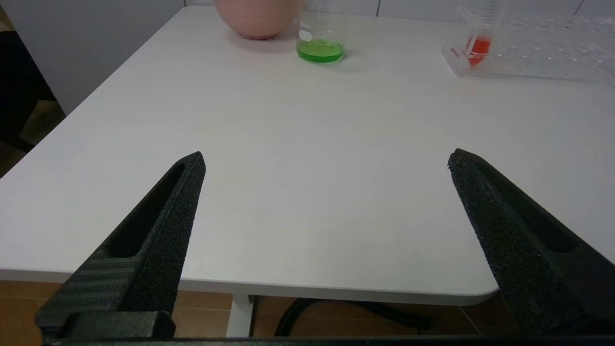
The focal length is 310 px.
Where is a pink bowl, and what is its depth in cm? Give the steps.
Pixel: (259, 18)
Edge pixels: (222, 19), (292, 19)
Apparent span = 292 − 222 = 70 px
Physical span ≈ 11.3 cm
Distance from the camera = focal length × physical span ÷ apparent span = 310 × 11.3 ÷ 70 = 50.0 cm
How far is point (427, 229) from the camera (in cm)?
25.7
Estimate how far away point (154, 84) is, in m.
0.40
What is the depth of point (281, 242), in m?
0.24
